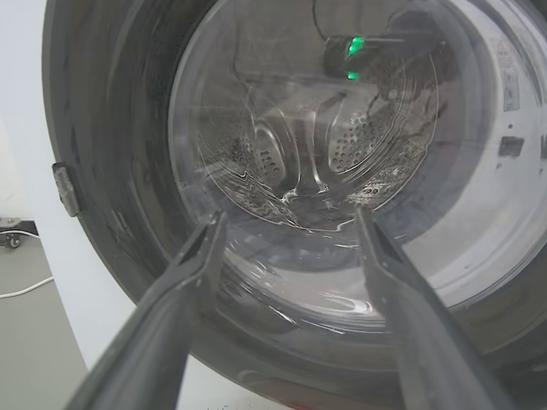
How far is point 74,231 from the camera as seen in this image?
35.3 centimetres

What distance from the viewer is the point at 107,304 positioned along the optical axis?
1.323 feet

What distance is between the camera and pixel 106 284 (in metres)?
0.387

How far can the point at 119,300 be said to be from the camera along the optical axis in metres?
0.400

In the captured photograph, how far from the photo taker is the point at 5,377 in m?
0.628

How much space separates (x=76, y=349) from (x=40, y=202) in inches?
19.29

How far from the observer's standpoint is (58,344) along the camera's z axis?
69.7 centimetres

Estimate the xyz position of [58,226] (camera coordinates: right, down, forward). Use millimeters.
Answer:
(-222, 22, 350)

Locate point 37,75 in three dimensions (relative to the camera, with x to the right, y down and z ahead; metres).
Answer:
(-0.199, -0.109, 0.280)

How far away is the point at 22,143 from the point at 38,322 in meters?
0.619

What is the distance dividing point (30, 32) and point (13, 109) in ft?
0.232

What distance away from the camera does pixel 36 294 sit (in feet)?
2.722

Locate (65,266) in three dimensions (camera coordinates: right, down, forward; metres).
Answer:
(-0.231, 0.069, 0.376)

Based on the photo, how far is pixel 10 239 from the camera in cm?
100.1

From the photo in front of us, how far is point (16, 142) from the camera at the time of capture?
1.011 ft
